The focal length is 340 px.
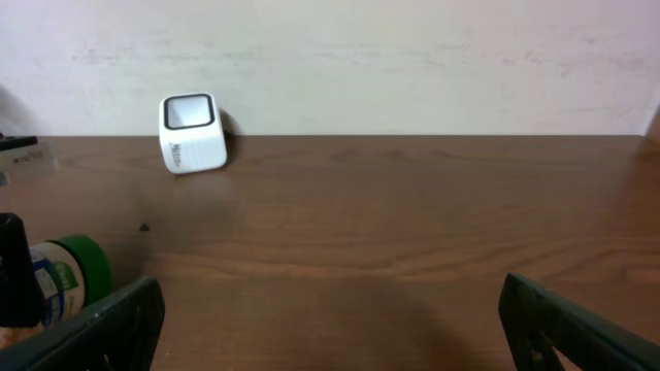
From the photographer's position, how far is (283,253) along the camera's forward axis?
34.7 cm

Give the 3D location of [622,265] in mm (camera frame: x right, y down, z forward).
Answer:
(291, 80, 326)

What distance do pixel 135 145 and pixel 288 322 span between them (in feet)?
1.543

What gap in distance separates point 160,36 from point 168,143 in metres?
0.200

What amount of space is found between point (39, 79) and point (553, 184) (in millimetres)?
839

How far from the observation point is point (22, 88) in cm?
58.7

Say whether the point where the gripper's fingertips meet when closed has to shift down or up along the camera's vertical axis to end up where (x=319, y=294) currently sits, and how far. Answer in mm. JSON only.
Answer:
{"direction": "down", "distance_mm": 64}

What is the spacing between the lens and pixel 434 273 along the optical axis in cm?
31.9

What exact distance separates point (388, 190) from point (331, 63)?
0.780 ft

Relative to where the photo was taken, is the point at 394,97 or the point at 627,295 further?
the point at 394,97

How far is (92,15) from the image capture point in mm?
521

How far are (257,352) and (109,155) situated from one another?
466mm

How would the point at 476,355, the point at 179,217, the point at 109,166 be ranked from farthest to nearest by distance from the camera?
the point at 109,166
the point at 179,217
the point at 476,355

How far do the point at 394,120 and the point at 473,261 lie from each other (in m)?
0.319

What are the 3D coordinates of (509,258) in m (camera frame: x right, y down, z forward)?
(0.184, 0.075, 0.335)

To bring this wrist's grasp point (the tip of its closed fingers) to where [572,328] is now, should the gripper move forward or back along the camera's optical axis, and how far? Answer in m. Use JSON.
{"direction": "back", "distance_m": 0.025}

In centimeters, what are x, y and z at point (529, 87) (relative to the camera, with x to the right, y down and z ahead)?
(33.6, -16.1, 55.1)

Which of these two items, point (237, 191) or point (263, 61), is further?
point (263, 61)

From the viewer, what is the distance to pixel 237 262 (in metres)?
0.336

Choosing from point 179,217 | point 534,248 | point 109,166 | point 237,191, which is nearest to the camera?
point 534,248

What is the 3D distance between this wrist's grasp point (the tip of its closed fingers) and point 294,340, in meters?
0.190

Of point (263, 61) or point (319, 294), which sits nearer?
point (319, 294)

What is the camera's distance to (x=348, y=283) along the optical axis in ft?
1.017

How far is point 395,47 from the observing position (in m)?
0.526

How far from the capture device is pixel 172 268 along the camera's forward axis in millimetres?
330

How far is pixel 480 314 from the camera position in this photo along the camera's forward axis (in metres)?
0.279

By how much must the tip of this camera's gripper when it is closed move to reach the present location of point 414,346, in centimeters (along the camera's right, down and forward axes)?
(6.7, 9.0, 16.1)
